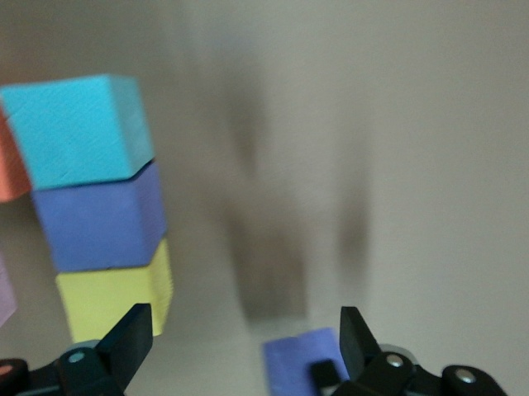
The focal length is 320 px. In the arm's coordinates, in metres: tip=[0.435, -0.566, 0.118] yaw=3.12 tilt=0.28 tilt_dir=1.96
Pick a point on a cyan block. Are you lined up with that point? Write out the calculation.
Cyan block: at (79, 129)
Where the gripper would land: (238, 226)
Gap right in the image ≈ -0.088 m
Gap up in the image ≈ 0.093 m
Image right, in the arm's axes = (cos(yaw), sin(yaw)) = (cos(3.12), sin(3.12)) = (-1.000, 0.022)
Image up, in the arm's axes = (-sin(yaw), cos(yaw)) = (-0.022, -1.000)
Move = gap right × image right + gap up × image up = -0.088 × (-1.000, 0.022) + 0.093 × (-0.022, -1.000) = (0.086, -0.095) m
New position = tip + move = (0.435, -0.566) + (0.086, -0.095) = (0.521, -0.661) m
Length of the move = √(0.086² + (-0.095)²) = 0.128 m
Lined up (within 0.02 m)? 0.128 ≥ 0.02, so no
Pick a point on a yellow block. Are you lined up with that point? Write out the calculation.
Yellow block: at (97, 297)
Where the gripper would land: (238, 226)
Gap right in the image ≈ -0.103 m
Gap up in the image ≈ -0.023 m
Image right, in the arm's axes = (cos(yaw), sin(yaw)) = (cos(3.12), sin(3.12)) = (-1.000, 0.022)
Image up, in the arm's axes = (-sin(yaw), cos(yaw)) = (-0.022, -1.000)
Move = gap right × image right + gap up × image up = -0.103 × (-1.000, 0.022) + (-0.023) × (-0.022, -1.000) = (0.104, 0.021) m
New position = tip + move = (0.435, -0.566) + (0.104, 0.021) = (0.539, -0.545) m
Length of the move = √(0.104² + 0.021²) = 0.106 m
Lined up (within 0.02 m)? 0.106 ≥ 0.02, so no
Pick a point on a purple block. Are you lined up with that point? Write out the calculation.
Purple block: at (289, 381)
Where the gripper would land: (238, 226)
Gap right in the image ≈ 0.031 m
Gap up in the image ≈ -0.101 m
Image right, in the arm's axes = (cos(yaw), sin(yaw)) = (cos(3.12), sin(3.12)) = (-1.000, 0.022)
Image up, in the arm's axes = (-sin(yaw), cos(yaw)) = (-0.022, -1.000)
Move = gap right × image right + gap up × image up = 0.031 × (-1.000, 0.022) + (-0.101) × (-0.022, -1.000) = (-0.029, 0.102) m
New position = tip + move = (0.435, -0.566) + (-0.029, 0.102) = (0.406, -0.464) m
Length of the move = √((-0.029)² + 0.102²) = 0.106 m
Lined up (within 0.02 m)? 0.106 ≥ 0.02, so no
